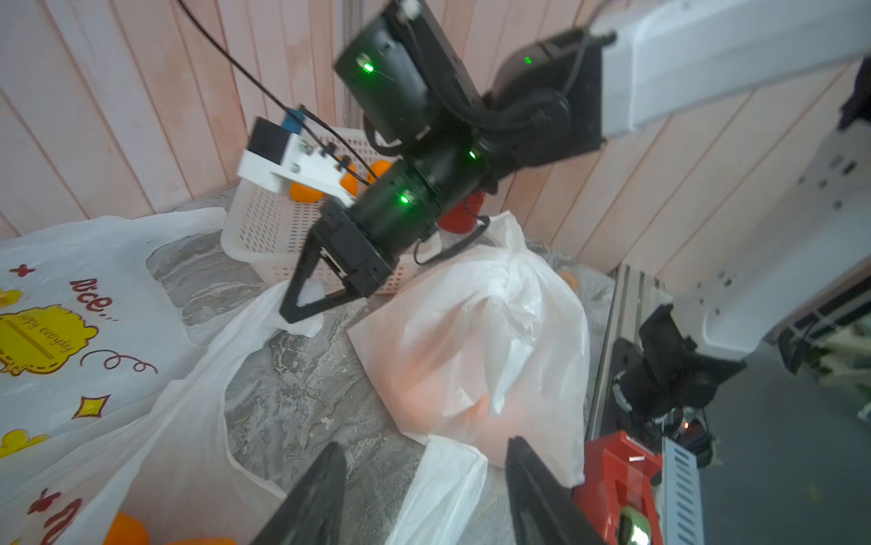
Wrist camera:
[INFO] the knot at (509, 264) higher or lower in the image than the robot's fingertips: Higher.
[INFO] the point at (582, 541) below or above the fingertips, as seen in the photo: Below.
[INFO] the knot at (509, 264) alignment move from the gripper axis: Right by 80 millimeters; down by 35 millimeters.
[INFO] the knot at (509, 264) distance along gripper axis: 210 millimeters.
